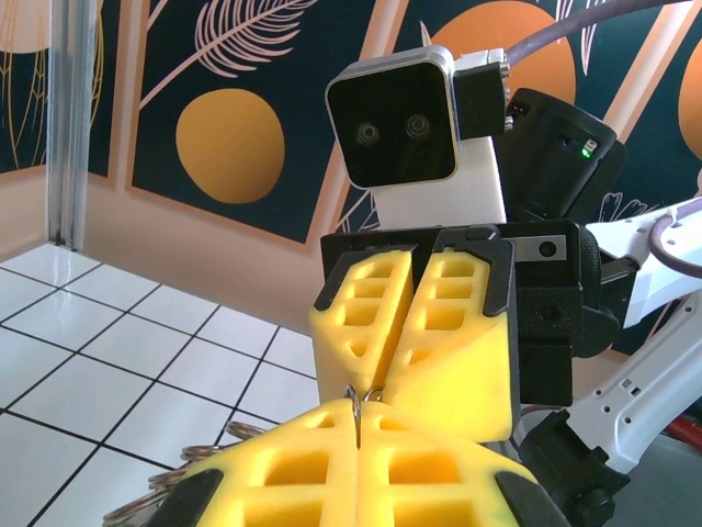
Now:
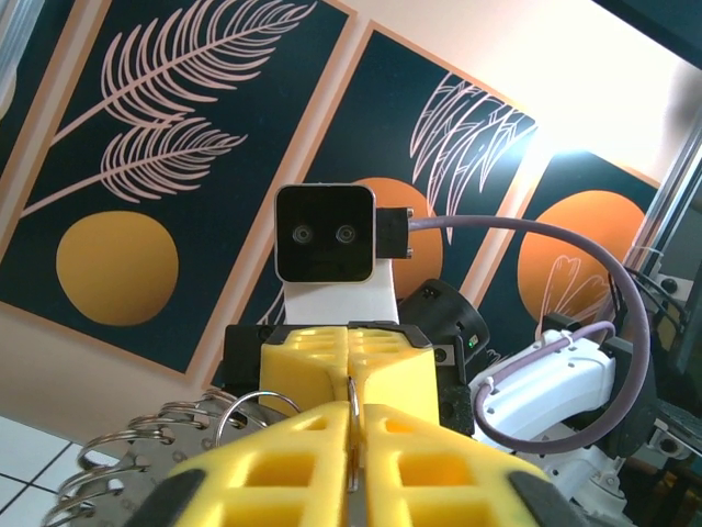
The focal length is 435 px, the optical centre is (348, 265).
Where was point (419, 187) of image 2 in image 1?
[544, 6]
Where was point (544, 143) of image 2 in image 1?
out of view
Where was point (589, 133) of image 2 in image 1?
out of view
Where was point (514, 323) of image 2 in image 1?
[670, 164]
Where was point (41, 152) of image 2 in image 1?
[141, 38]
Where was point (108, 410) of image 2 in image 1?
[245, 278]
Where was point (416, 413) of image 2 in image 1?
moved
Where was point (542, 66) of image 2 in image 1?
out of view
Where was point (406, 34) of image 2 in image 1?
out of view
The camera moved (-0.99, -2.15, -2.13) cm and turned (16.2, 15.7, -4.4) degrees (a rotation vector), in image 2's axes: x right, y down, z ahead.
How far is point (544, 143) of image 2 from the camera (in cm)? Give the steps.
Match in image 1: out of view, so can't triangulate
Estimated depth ≈ 71.6 cm
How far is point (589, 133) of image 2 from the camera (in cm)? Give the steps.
Match in image 1: out of view, so can't triangulate
Estimated depth ≈ 72.4 cm
